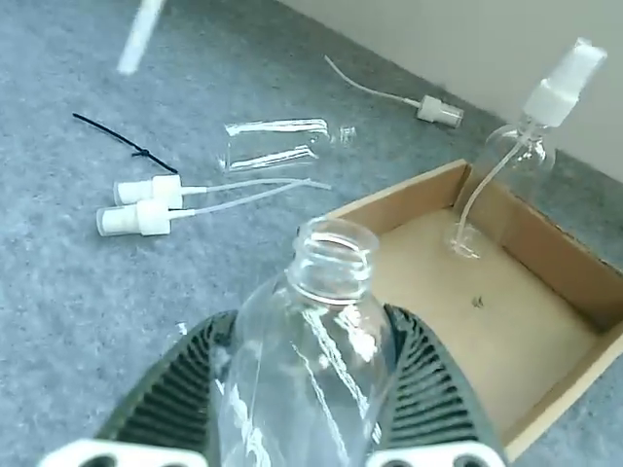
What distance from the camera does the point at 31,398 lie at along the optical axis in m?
0.207

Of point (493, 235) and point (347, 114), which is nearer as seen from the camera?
point (493, 235)

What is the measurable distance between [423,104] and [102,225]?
29.9 cm

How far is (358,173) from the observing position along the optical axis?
0.360 metres

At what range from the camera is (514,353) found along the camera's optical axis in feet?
0.860

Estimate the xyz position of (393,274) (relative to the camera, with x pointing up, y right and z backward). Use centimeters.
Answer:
(-2.7, 4.7, -28.9)

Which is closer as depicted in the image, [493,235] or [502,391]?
[502,391]

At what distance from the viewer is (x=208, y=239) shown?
0.289m

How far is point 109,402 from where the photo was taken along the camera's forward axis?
212 mm

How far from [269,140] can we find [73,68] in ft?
0.649

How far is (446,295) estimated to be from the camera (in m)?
0.285

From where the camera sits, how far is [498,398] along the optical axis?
24.0 cm

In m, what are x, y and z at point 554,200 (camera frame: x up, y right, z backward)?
(0.028, 0.197, -0.375)

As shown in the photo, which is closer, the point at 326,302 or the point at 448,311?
the point at 326,302

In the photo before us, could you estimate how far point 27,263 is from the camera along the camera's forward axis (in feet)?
0.842

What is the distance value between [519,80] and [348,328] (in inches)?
16.50

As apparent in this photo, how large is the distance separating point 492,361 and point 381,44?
39.0 cm

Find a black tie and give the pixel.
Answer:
(142, 152)
